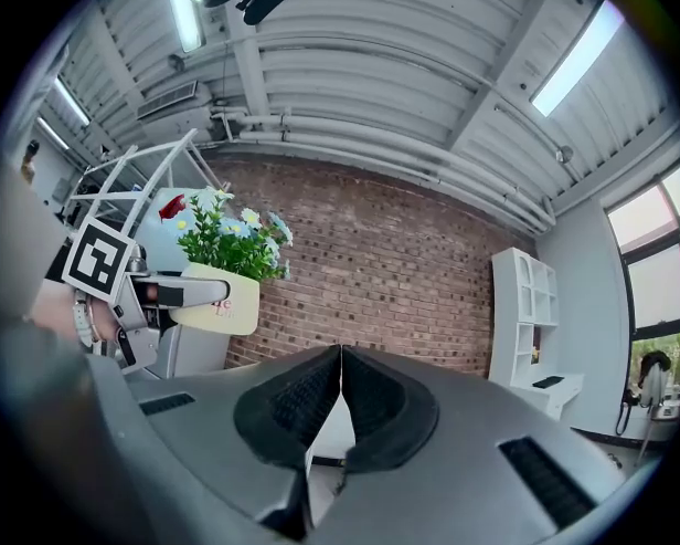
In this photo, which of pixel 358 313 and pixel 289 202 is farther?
pixel 289 202

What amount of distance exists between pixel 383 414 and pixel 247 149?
220.1cm

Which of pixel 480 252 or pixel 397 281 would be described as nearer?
pixel 397 281

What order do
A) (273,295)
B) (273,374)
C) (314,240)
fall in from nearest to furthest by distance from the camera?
(273,374) < (273,295) < (314,240)

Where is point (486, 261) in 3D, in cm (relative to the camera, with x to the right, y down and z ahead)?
(141.7, -9.9, 130.4)

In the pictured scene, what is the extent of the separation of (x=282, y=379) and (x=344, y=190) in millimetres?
1511

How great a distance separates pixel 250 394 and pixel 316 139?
64.09 inches

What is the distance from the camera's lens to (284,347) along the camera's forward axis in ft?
3.407

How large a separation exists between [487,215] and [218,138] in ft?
10.332

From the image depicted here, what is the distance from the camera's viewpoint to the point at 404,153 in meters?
1.175

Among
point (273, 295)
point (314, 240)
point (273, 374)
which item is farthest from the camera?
point (314, 240)

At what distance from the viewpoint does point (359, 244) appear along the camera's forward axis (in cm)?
125.0

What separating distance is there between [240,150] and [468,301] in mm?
2722

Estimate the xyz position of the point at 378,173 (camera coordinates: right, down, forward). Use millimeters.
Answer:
(369, -967, 1451)

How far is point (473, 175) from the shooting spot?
3.803 ft

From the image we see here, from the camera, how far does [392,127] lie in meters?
1.228

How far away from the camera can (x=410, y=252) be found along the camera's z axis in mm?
1264

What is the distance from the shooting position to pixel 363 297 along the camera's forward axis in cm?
115.7

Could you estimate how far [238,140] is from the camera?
1.228 meters

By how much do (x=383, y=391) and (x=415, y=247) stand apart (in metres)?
1.375

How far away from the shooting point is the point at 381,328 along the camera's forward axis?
1111 millimetres

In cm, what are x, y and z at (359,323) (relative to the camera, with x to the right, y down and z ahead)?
(13.2, 34.9, 111.2)

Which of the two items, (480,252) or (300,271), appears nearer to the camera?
(300,271)
